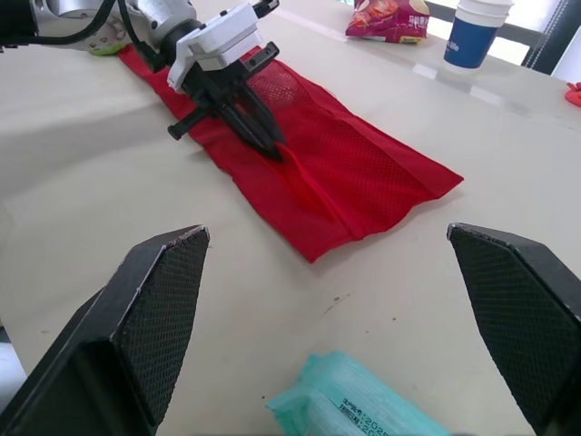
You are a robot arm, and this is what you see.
(1) I'm trying to figure out how much farther back the surface at (22, 39) is than the surface at (549, 348). Any idea? A rough figure will do.
Solution: 23 cm
(2) I'm trying to figure out how much farther back the surface at (354, 184) is than the surface at (165, 365). Any idea? A rough figure will do.
Solution: 23 cm
(3) I'm trying to figure out how much farther back the surface at (359, 109) is than the surface at (359, 174). Any idea? A rough figure will do.
Solution: 10 cm
(4) Measure the surface at (354, 184) to the surface at (165, 365), straight line. A rough figure will do.
Solution: 25 cm
(5) I want to know how far the surface at (470, 242) is from the camera. A rough figure will do.
Solution: 9 cm
